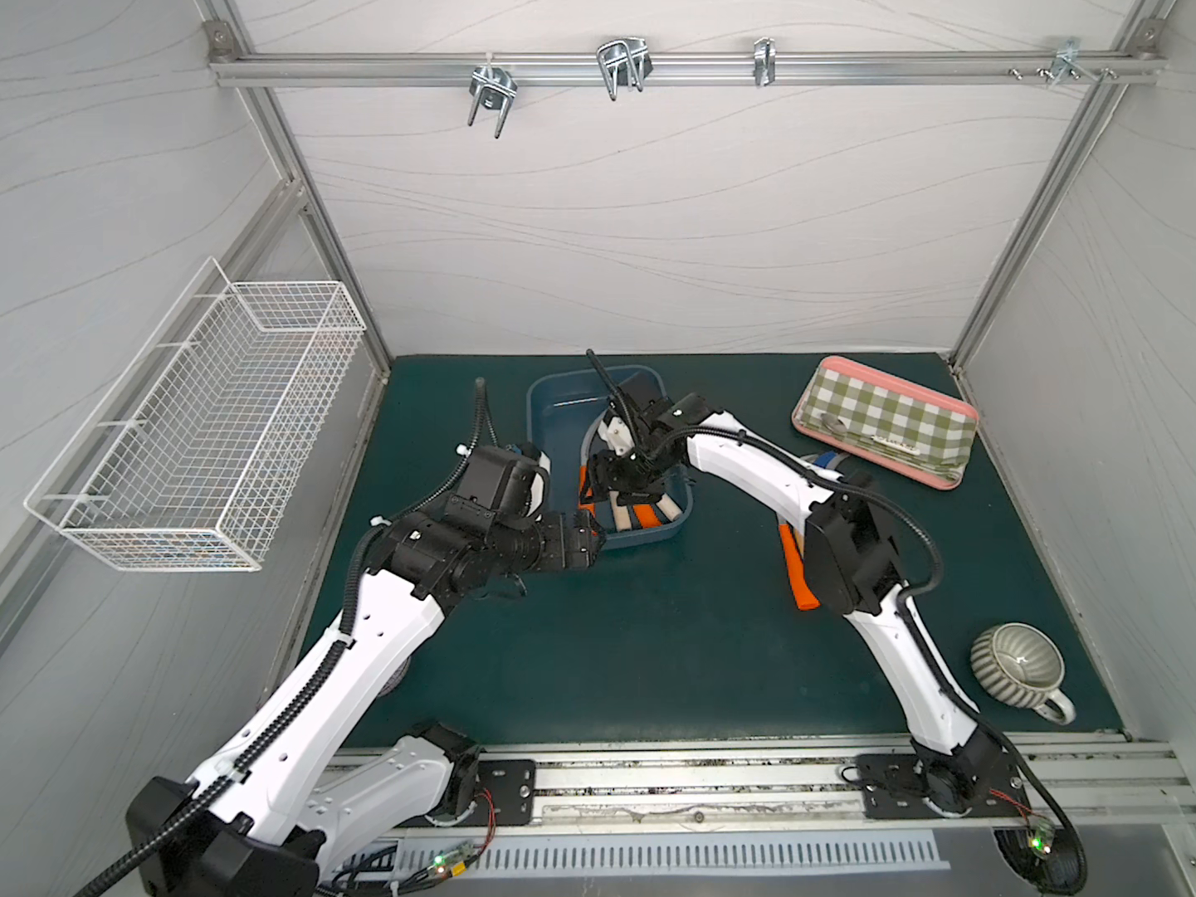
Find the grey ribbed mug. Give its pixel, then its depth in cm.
(1020, 663), 84.9 cm
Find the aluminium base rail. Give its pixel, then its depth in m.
(892, 783), 0.751 m
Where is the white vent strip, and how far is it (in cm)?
(497, 854), 71.2 cm
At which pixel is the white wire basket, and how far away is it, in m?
(190, 456), 0.690 m
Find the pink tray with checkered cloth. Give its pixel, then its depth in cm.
(892, 421), 113.2 cm
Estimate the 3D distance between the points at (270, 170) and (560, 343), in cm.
55.5
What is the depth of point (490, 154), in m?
0.940
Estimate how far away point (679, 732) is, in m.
0.800
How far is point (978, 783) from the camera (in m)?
0.654
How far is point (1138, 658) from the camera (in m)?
0.835
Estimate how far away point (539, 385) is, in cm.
109.1
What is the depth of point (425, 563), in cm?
50.1
